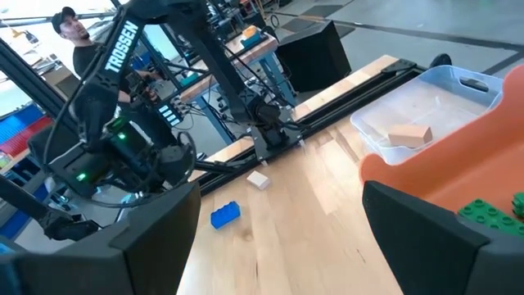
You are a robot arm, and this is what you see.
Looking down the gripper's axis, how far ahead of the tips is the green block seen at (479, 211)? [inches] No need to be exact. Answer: 7 in.
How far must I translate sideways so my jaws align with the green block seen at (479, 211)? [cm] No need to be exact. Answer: Right by 25 cm.
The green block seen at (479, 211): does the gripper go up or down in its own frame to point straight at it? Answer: Down.
